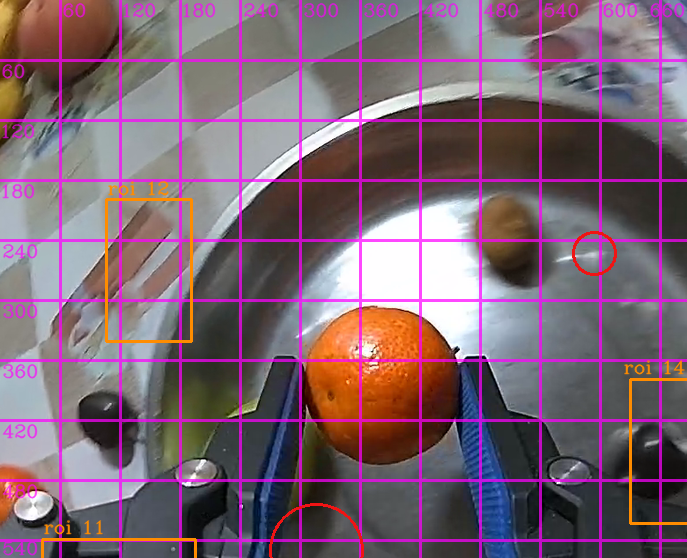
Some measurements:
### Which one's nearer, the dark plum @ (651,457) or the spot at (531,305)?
The dark plum @ (651,457).

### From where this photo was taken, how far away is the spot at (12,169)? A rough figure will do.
315 millimetres.

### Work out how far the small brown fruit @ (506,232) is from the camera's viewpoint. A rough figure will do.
173 millimetres.

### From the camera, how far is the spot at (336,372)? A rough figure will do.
111 millimetres.

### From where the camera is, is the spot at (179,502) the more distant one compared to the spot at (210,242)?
No.

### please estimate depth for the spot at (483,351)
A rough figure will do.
186 millimetres.

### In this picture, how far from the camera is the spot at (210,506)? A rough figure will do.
76 millimetres.

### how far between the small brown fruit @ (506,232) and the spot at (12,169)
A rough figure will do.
321 millimetres.

